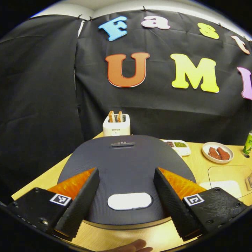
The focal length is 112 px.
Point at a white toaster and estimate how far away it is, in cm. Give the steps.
Pixel: (116, 126)
Endpoints: (103, 125), (130, 124)
Size in the image = √((130 - 103)² + (125 - 124)²) = 27 px
Real size ≈ 11.7 cm
Depth = focal length × real size / size in the image = 112 × 11.7 / 27 = 48.5 cm
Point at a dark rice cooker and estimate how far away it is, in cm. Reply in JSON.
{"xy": [124, 161], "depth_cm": 18.4}
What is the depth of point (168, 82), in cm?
61.0
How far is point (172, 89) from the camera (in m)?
0.618
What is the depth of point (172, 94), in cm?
63.0
